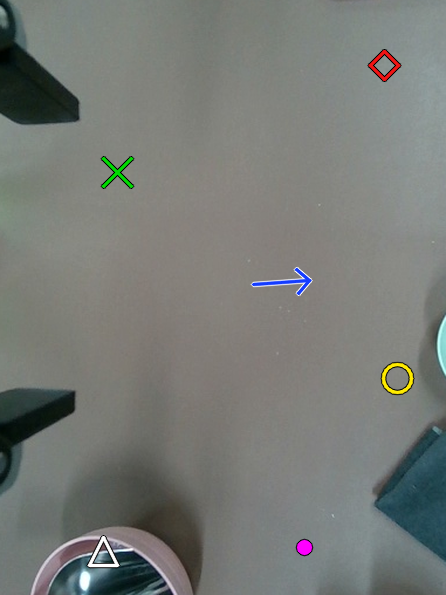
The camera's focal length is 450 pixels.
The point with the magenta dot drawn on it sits 0.53 metres from the camera.
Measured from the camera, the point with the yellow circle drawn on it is 0.51 metres away.
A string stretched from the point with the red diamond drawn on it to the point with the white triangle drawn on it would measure 0.66 metres.
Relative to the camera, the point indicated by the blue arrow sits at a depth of 0.54 metres.
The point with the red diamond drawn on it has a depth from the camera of 0.52 metres.
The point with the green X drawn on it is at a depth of 0.61 metres.
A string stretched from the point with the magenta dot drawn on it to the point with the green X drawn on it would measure 0.52 metres.
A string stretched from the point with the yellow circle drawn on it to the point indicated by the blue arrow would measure 0.15 metres.
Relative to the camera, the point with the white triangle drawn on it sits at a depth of 0.54 metres.
